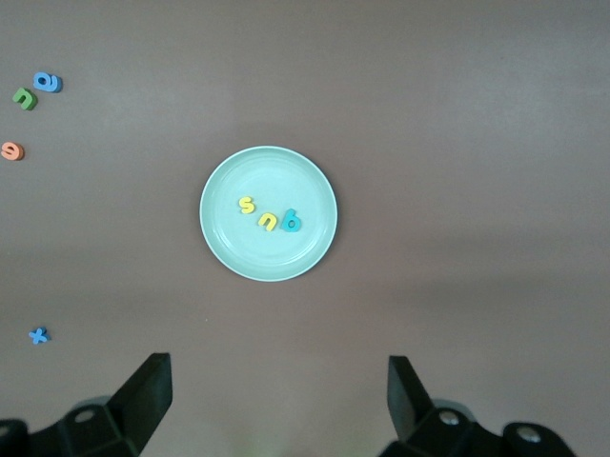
- sideways move to the blue plate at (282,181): Left by 2.2 centimeters
- the blue plate distance along gripper axis: 39.3 centimeters
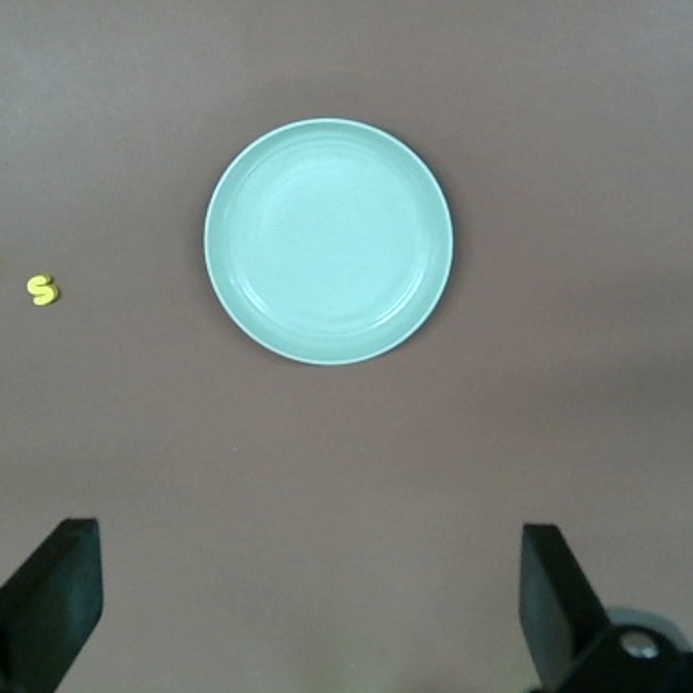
- the blue plate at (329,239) distance along gripper axis: 43.8 centimeters
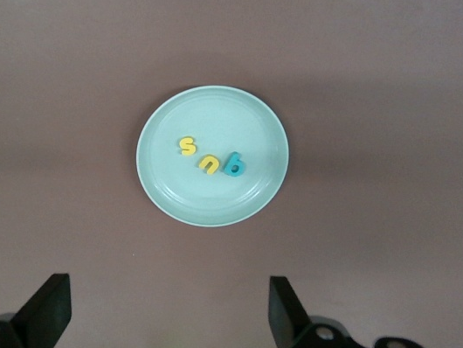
- the green plate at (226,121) distance along gripper axis: 29.0 centimeters
